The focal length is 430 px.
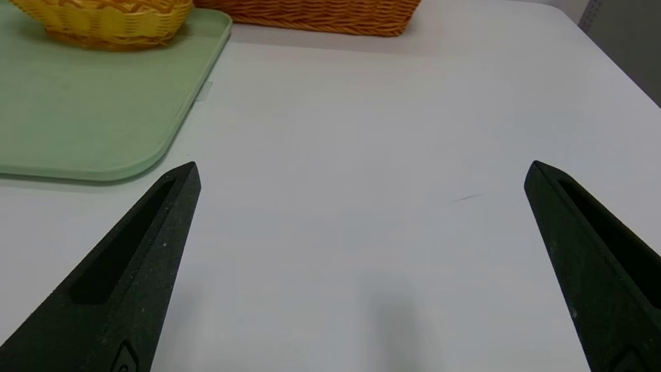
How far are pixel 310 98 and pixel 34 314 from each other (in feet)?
0.971

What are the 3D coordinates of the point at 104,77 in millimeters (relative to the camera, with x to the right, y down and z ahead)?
(-186, -90, 347)

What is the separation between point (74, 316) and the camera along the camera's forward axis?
0.067 m

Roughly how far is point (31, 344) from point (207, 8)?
0.445m

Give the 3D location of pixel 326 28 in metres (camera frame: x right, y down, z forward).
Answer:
(-0.004, -0.166, 0.448)

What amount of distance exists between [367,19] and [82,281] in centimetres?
41.8

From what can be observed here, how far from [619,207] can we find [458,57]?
0.715 ft

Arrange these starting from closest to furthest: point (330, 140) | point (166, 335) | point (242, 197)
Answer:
point (166, 335) < point (242, 197) < point (330, 140)

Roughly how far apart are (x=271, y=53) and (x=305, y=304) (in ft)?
0.906

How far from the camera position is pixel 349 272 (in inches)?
8.63

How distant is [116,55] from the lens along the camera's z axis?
0.375m

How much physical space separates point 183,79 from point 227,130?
0.275 feet

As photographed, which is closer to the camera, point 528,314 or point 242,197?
point 528,314

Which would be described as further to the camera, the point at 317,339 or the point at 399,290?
the point at 399,290

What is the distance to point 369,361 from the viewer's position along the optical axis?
0.603 feet

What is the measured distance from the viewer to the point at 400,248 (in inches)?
9.22

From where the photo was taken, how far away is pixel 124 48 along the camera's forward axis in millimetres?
383

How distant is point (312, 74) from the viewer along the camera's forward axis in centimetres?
37.9

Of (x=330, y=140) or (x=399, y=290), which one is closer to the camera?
(x=399, y=290)

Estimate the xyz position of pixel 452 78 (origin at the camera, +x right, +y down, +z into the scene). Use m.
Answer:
(0.112, -0.099, 0.393)

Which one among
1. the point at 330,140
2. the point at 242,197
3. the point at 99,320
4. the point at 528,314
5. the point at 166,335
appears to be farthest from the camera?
the point at 330,140

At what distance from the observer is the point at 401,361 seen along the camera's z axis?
0.185 m

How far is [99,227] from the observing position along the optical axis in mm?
229
